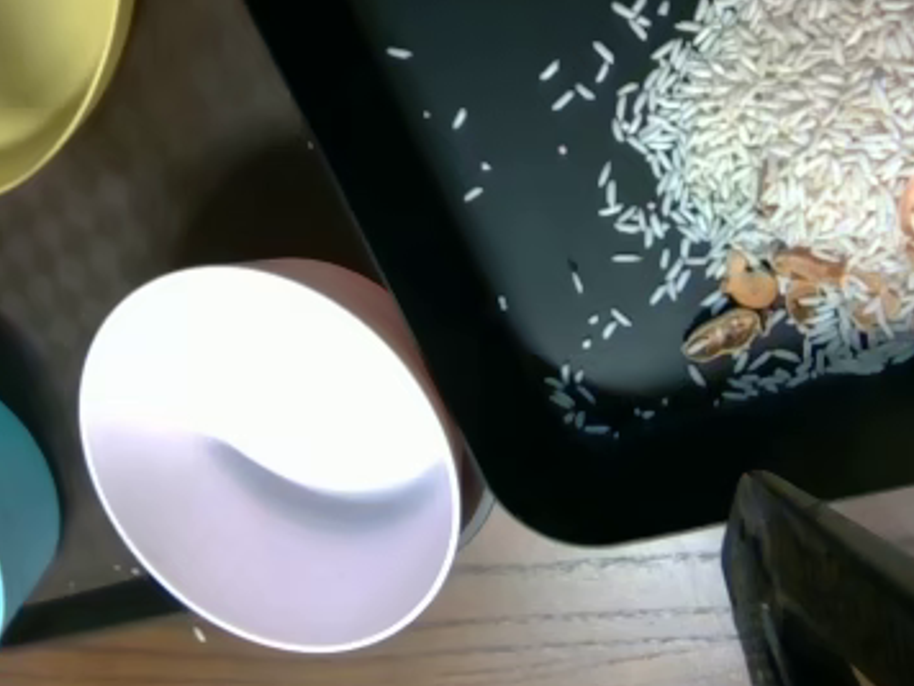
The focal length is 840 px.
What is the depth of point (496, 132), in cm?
23.2
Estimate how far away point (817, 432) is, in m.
0.207
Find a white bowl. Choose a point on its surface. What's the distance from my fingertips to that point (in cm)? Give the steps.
Where the fingertips would meet: pixel (342, 544), depth ≈ 9.5 cm
White bowl: pixel (268, 443), depth ≈ 28.8 cm
Forward = object depth - fingertip depth = 28.8 - 9.5 = 19.3 cm
Right of the fingertips ≈ -2.6 cm
Down from the fingertips ≈ 3.6 cm
Straight-line distance = √(forward² + right² + down²) = √(19.3² + (-2.6)² + 3.6²) = 19.8 cm
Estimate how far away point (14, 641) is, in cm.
36.9
